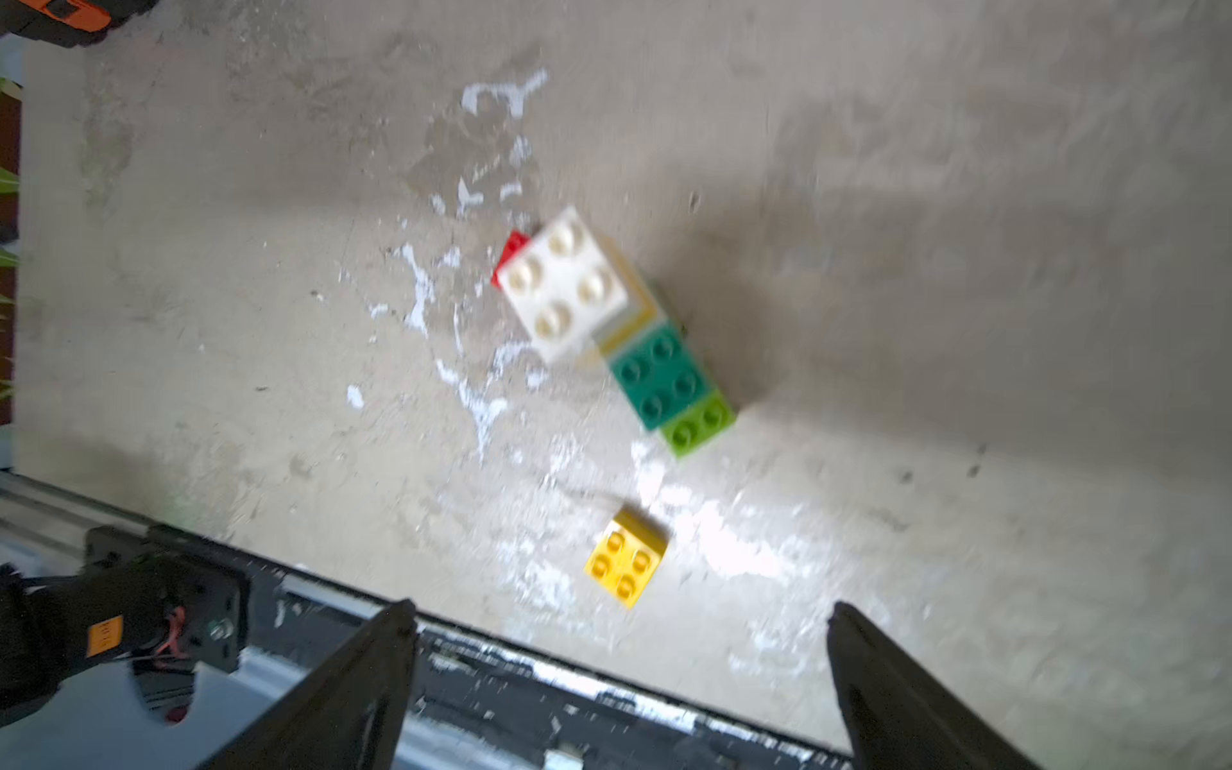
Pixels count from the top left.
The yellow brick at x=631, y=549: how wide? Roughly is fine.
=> 3 cm
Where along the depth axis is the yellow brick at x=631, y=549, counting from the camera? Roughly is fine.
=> 22 cm
